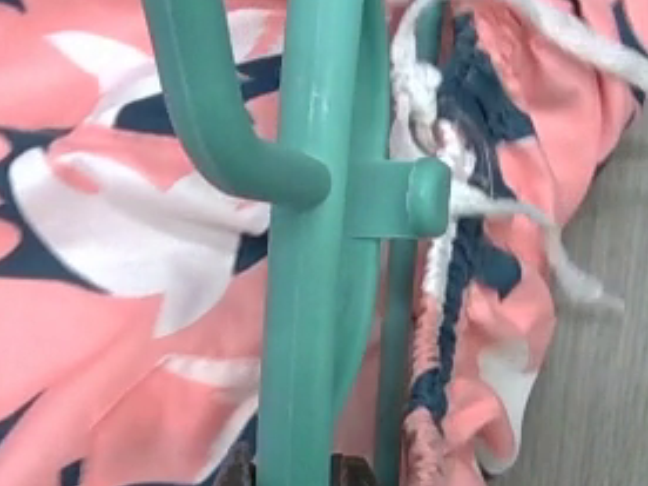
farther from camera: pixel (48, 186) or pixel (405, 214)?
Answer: Pixel (48, 186), I'd say.
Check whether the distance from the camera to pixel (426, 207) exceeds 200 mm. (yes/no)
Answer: no
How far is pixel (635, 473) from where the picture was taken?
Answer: 267 mm.
